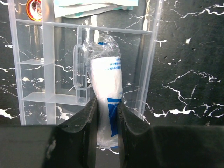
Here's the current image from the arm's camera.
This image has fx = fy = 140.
Q1. What is the current distance between the fingertips and the white wrapped bandage roll @ 105,77?
A) 0.8 in
B) 1.3 in
A1. B

Q2. What is the current distance between the fingertips and the shallow divided tray @ 46,70?
A) 6.6 in
B) 3.5 in
A2. B

